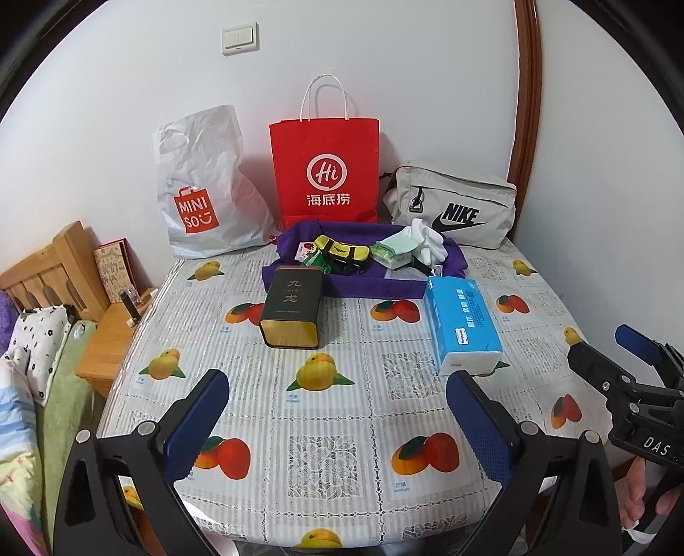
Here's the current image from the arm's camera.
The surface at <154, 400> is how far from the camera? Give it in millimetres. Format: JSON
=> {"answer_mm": 290}
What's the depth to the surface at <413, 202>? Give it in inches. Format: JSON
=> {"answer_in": 22.5}
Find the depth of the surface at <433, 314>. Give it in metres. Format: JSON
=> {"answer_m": 0.378}
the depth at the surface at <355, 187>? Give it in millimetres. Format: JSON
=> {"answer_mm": 540}
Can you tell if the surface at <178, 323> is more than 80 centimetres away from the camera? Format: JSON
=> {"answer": false}
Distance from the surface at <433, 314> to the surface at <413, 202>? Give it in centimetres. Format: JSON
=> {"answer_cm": 31.7}
